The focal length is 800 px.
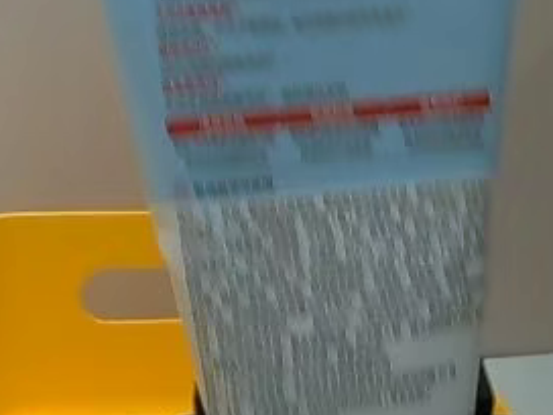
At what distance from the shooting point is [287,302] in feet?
0.40

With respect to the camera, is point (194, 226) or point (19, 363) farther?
point (19, 363)

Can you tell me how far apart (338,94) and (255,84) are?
0.036 ft

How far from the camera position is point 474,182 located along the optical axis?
0.373ft

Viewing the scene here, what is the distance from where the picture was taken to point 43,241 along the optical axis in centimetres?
38.0

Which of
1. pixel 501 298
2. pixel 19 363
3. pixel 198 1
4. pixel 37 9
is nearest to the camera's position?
pixel 198 1

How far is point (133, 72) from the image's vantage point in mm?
103

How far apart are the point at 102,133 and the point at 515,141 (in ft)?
0.75

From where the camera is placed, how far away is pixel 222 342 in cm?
12.6

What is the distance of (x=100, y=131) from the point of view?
15.70 inches

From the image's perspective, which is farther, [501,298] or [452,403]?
[501,298]

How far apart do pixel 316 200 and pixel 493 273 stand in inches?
16.22

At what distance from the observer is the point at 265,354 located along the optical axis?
12.7 centimetres

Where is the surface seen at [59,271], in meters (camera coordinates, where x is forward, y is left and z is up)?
(0.387, 0.104, -0.031)

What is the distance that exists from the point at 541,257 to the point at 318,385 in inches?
15.49

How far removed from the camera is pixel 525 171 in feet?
1.51

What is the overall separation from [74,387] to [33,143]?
0.13 m

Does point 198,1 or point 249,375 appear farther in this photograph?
point 249,375

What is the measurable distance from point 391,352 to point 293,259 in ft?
0.08

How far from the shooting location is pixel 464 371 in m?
0.13

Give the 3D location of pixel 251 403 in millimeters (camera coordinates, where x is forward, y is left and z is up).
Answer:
(131, 4, -32)

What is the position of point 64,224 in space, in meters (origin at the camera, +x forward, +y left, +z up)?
(0.381, 0.100, -0.008)

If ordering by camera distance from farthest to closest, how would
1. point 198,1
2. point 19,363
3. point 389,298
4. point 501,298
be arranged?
point 501,298 → point 19,363 → point 389,298 → point 198,1
